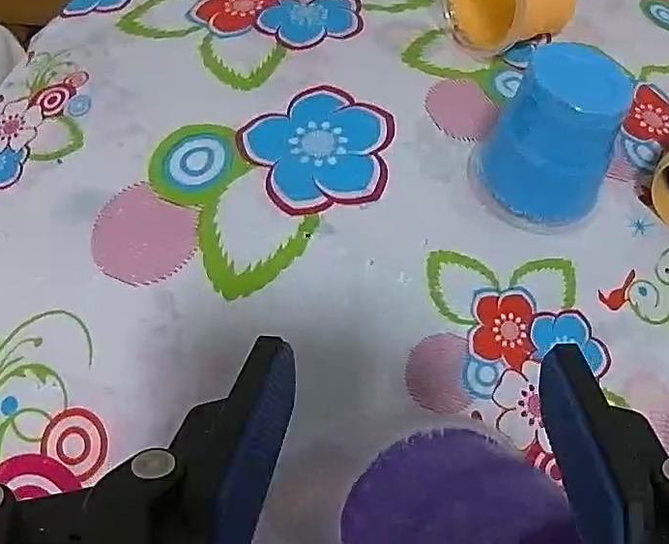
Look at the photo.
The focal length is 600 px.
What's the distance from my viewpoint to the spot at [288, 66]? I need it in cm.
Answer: 35.6 centimetres from the camera.
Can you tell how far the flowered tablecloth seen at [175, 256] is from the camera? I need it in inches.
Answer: I'd estimate 10.9 inches.
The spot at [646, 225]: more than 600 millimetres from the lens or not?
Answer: No.
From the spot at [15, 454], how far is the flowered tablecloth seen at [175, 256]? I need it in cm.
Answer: Close to 12.0 centimetres.
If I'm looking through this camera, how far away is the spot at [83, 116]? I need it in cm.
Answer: Approximately 32.2 centimetres.
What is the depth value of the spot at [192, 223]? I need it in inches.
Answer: About 11.3 inches.
